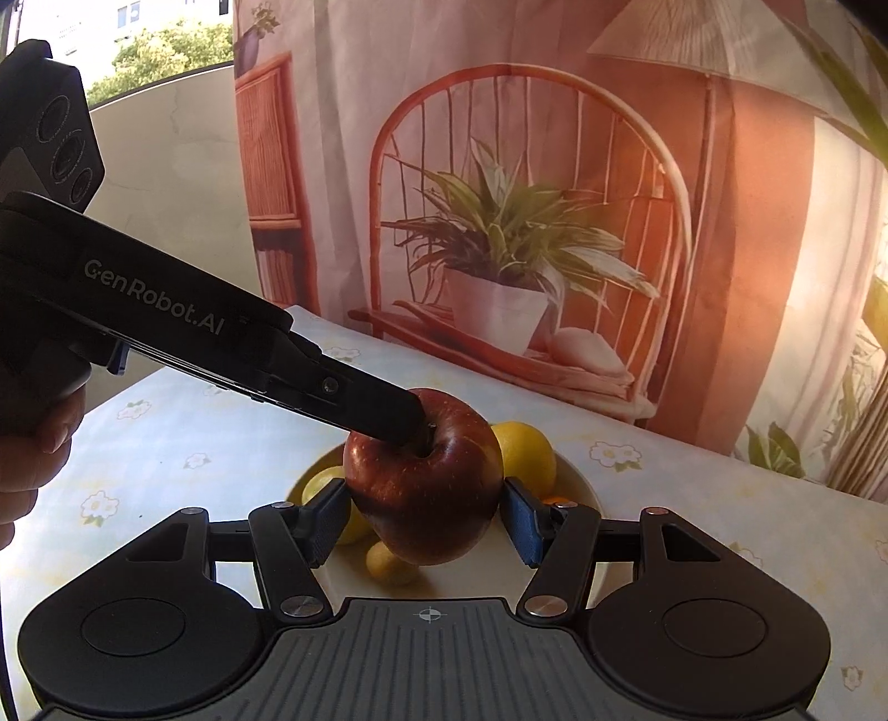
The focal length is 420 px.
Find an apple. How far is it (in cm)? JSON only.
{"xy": [427, 494], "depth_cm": 11.7}
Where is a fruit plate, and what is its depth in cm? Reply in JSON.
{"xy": [492, 569], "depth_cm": 22.2}
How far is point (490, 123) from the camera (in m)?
0.367
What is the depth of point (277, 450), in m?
0.322
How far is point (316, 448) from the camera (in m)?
0.324
